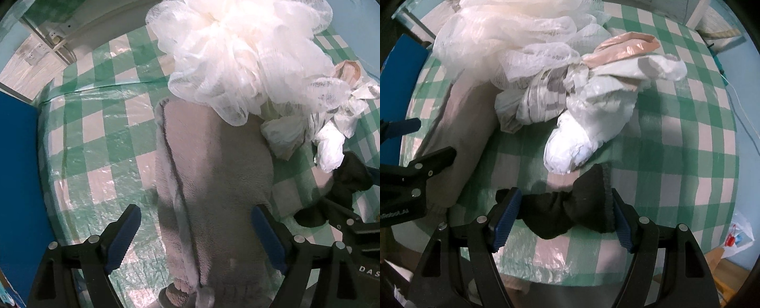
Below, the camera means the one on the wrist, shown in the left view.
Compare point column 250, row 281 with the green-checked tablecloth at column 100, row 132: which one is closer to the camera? point column 250, row 281
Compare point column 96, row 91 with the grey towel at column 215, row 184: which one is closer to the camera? the grey towel at column 215, row 184
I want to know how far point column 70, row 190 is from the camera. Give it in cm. approx. 14.2 cm
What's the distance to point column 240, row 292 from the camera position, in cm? approx. 8.7 cm
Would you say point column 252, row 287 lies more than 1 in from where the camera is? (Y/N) Y
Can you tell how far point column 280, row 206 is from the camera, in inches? approx. 5.4 in
